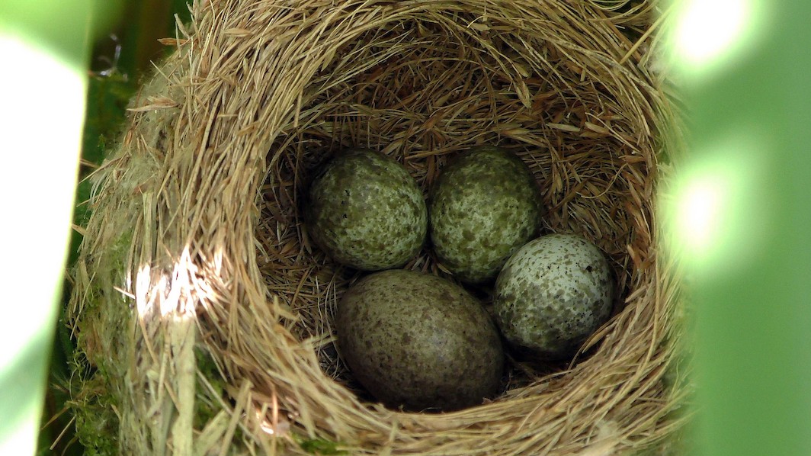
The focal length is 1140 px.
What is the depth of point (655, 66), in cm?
14.4
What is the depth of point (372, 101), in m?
0.16
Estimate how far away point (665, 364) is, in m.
0.14
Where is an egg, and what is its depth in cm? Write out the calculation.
Pixel: (418, 342)
Edge pixels: (339, 303), (500, 380)
Size in the image = sqrt((500 - 339)^2 + (380 - 303)^2) = 178 px
Actual size: about 2.3 cm
Distance = focal length * actual size / size in the image = 1140 * 2.3 / 178 = 14.7 cm
